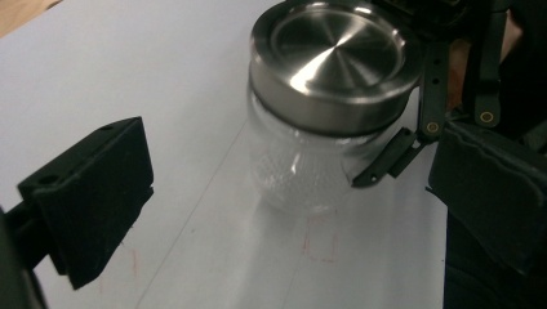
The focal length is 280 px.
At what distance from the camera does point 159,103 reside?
0.282 m

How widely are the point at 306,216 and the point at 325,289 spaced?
56 millimetres

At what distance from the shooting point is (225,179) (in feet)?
0.804

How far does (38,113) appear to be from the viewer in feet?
0.863

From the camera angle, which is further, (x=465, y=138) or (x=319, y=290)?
(x=319, y=290)

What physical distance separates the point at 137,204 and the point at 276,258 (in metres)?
0.156

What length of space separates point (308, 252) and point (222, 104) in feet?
0.548

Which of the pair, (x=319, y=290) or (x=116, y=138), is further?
(x=319, y=290)

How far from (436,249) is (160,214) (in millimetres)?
226

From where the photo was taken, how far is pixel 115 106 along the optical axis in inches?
10.84

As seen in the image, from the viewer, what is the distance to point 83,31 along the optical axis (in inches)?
12.97

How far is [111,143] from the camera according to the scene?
0.222ft

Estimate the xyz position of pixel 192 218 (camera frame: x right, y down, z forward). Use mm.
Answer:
(-65, 51, 224)

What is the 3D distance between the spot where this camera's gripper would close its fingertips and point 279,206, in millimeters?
137

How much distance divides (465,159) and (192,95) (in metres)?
0.265

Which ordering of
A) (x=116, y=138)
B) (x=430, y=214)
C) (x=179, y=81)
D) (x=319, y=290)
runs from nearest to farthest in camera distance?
(x=116, y=138) < (x=319, y=290) < (x=430, y=214) < (x=179, y=81)

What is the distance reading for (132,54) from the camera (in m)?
0.316

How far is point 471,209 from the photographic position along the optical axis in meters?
0.071

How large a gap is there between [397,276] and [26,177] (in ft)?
1.029

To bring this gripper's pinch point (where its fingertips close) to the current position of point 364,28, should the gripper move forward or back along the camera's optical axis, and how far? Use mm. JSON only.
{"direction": "forward", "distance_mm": 25}

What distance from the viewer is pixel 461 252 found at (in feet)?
0.731

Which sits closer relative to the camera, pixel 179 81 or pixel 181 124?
pixel 181 124

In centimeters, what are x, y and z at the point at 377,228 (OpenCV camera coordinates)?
(8.7, 6.2, 23.3)

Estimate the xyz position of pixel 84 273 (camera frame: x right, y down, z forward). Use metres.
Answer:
(-0.041, 0.026, 0.061)

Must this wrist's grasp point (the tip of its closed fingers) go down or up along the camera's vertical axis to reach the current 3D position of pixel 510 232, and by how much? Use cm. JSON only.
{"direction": "down", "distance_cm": 2.2}

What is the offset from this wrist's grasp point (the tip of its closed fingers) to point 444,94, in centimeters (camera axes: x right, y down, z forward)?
(8.2, -2.6, 3.4)

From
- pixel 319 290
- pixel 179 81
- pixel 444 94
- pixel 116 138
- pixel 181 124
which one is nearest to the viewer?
pixel 116 138
